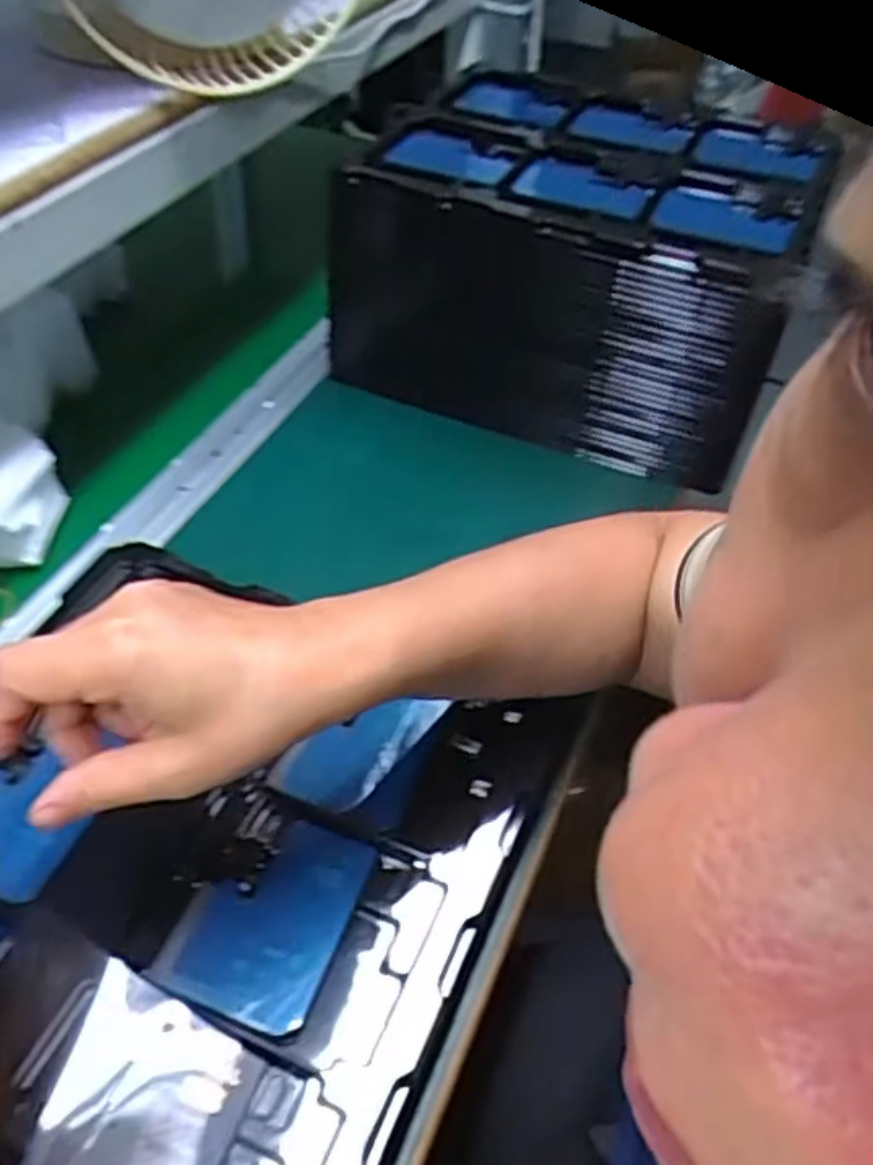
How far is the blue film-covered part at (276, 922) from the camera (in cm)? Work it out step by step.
Edge pixels: (314, 827), (223, 1021)
Actual span ≈ 9.5 cm
Span in the image = sqrt((314 - 223)^2 + (1021 - 827)^2) = 214 px
Focal length ≈ 930 px
Distance = focal length * actual span / span in the image = 930 * 9.5 / 214 = 41.3 cm
